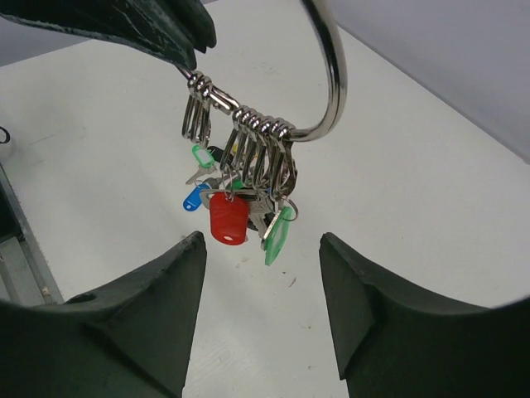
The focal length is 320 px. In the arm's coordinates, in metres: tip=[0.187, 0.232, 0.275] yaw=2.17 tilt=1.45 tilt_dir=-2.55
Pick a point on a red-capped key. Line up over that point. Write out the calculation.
Red-capped key: at (228, 215)
Spot straight below the gripper: (248, 338)
Error right in the picture ≈ -0.017 m
Error up in the picture ≈ 0.023 m
Picture right, in the arm's axes = (cos(yaw), sin(yaw)) = (cos(2.17), sin(2.17)) = (-0.564, 0.826)
Picture up, in the arm's axes = (-sin(yaw), cos(yaw)) = (-0.826, -0.564)
Move = error right × picture right + error up × picture up = -0.017 × (-0.564, 0.826) + 0.023 × (-0.826, -0.564) = (-0.009, -0.027) m
Goal = tip + move = (0.187, 0.232) + (-0.009, -0.027) = (0.178, 0.205) m
Length of the move = √((-0.009)² + (-0.027)²) = 0.028 m
Lined up to begin with (within 0.02 m)? 0.028 ≥ 0.02, so no
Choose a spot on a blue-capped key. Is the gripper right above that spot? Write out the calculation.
Blue-capped key: at (192, 203)
Spot straight below the gripper: (248, 338)
Error right in the picture ≈ -0.083 m
Error up in the picture ≈ 0.174 m
Picture right, in the arm's axes = (cos(yaw), sin(yaw)) = (cos(2.17), sin(2.17)) = (-0.564, 0.826)
Picture up, in the arm's axes = (-sin(yaw), cos(yaw)) = (-0.826, -0.564)
Move = error right × picture right + error up × picture up = -0.083 × (-0.564, 0.826) + 0.174 × (-0.826, -0.564) = (-0.097, -0.167) m
Goal = tip + move = (0.187, 0.232) + (-0.097, -0.167) = (0.090, 0.065) m
Length of the move = √((-0.097)² + (-0.167)²) = 0.193 m
Lined up (within 0.02 m)? 0.193 ≥ 0.02, so no
